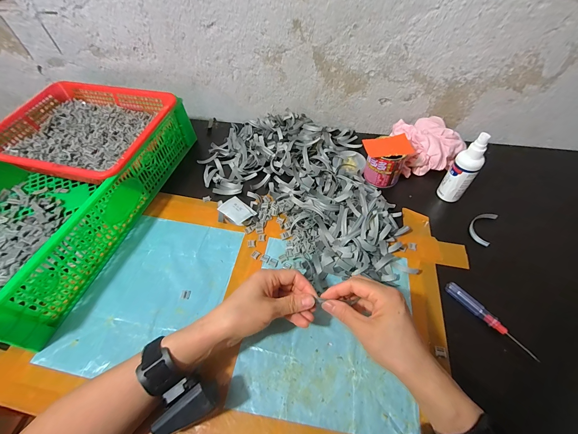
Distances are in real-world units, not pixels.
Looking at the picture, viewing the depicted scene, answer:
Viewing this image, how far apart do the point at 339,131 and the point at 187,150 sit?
0.347m

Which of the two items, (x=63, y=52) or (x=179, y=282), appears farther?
(x=63, y=52)

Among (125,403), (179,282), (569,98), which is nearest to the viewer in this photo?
(125,403)

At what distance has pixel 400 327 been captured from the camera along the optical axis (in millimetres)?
274

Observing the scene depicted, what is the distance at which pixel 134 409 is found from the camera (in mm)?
266

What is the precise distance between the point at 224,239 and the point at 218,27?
0.401 meters

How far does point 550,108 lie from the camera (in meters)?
0.505

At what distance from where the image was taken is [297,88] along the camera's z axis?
56.7 centimetres

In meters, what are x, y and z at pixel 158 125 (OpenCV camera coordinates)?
(-0.237, -0.166, 0.488)

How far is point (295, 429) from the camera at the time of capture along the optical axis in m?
0.297

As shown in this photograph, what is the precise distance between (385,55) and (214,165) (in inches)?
15.24

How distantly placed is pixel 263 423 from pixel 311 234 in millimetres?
256

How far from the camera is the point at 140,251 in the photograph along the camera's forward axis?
1.453 feet

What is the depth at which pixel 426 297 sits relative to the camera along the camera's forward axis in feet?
1.240

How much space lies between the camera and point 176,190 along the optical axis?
0.531 metres

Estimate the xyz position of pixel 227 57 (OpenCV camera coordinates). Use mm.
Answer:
(-125, -325, 546)

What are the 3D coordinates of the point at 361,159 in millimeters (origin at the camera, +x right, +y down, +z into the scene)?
(146, -115, 540)

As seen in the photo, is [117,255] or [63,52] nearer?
[117,255]

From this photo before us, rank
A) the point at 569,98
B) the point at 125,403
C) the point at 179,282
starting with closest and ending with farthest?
the point at 125,403 → the point at 179,282 → the point at 569,98

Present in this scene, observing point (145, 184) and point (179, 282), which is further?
point (145, 184)

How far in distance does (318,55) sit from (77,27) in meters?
0.509

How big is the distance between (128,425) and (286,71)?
1.949 ft

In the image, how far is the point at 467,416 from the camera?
0.794 ft
